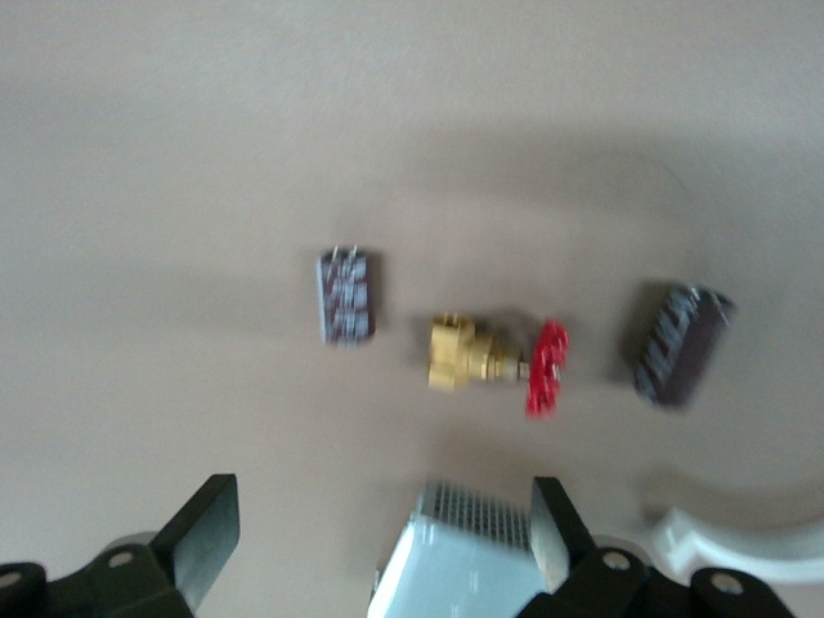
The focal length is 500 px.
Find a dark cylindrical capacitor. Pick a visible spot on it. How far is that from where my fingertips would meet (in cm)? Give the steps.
Where the fingertips would meet: at (384, 503), depth ≈ 16.4 cm
Dark cylindrical capacitor: at (693, 318), depth ≈ 24.5 cm
Ahead = object depth − fingertip depth = 24.5 − 16.4 = 8.1 cm
Right of the fingertips ≈ 14.7 cm
Down from the fingertips ≈ -6.0 cm
Straight-line distance = √(ahead² + right² + down²) = √(8.1² + 14.7² + (-6.0)²) = 17.8 cm
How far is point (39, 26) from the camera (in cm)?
25.0
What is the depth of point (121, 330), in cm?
31.1
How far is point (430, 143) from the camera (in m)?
0.251
